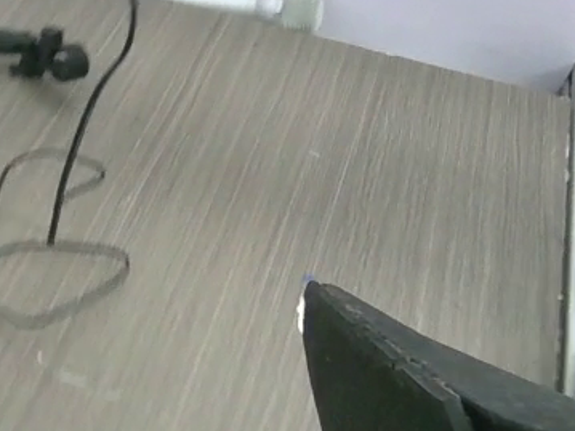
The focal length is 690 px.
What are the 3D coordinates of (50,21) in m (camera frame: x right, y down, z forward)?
(-0.212, -0.176, 0.594)

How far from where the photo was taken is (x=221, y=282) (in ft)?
1.486

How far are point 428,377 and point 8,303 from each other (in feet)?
1.218

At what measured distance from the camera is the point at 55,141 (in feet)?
1.656

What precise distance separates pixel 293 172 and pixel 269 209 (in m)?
0.042

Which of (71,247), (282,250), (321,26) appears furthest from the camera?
(321,26)

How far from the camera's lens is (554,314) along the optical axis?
48.2 centimetres

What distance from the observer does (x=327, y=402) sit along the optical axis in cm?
13.7

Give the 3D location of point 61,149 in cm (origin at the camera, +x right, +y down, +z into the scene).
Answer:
(-17.0, -5.0, 50.1)

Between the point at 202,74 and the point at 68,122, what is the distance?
12.4 centimetres

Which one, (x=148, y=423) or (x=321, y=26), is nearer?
(x=148, y=423)

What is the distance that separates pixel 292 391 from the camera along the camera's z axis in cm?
41.4

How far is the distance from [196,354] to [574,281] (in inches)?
10.02

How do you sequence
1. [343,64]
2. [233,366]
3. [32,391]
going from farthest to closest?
1. [343,64]
2. [233,366]
3. [32,391]

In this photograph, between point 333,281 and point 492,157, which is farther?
point 492,157

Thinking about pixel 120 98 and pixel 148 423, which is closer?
pixel 148 423

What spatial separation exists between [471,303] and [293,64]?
0.823 feet

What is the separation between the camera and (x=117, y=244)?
0.456 metres

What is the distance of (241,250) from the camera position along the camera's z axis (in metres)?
0.472

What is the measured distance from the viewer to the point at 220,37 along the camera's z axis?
0.615 metres

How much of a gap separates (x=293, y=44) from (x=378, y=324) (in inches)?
20.89

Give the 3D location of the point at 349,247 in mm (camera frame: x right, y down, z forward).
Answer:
(39, 22, 489)

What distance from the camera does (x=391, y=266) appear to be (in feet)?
1.590
